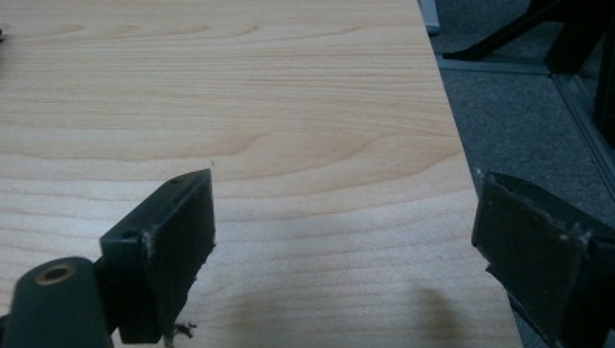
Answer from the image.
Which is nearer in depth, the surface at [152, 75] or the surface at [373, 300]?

The surface at [373, 300].

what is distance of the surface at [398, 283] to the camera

11.7 centimetres.

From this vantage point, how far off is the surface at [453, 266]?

12.0 centimetres.

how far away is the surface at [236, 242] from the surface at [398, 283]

6.0 centimetres.

